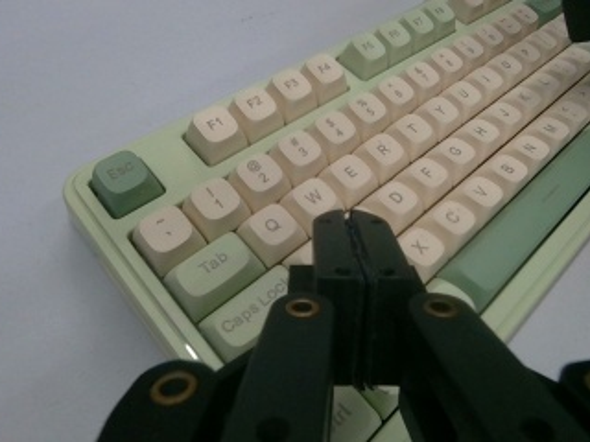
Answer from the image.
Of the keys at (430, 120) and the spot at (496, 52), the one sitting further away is the spot at (496, 52).
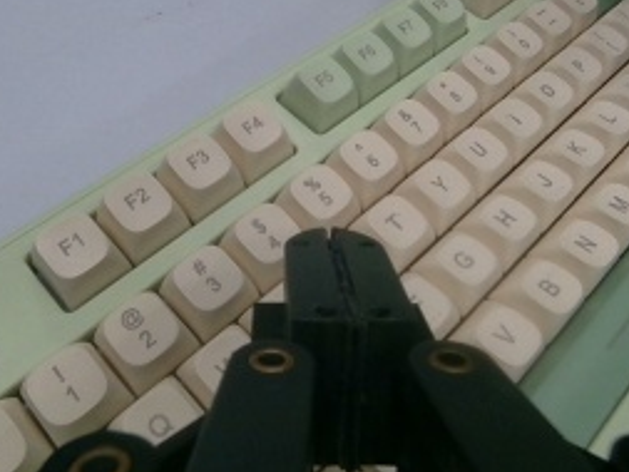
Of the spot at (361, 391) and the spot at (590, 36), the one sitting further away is the spot at (590, 36).
